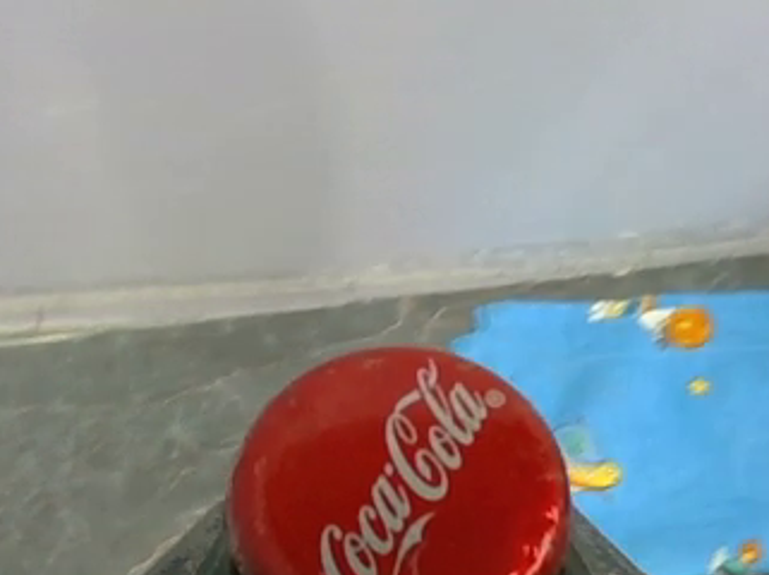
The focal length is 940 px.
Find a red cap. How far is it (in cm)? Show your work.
Location: (401, 482)
Edges: (228, 510), (568, 510)
Apparent span = 568 - 228 = 340 px
Real span ~ 3.5 cm
Depth = focal length * real span / apparent span = 940 * 3.5 / 340 = 9.7 cm
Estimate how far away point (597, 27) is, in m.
0.445
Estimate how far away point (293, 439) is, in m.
0.097
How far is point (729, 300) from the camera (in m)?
0.571
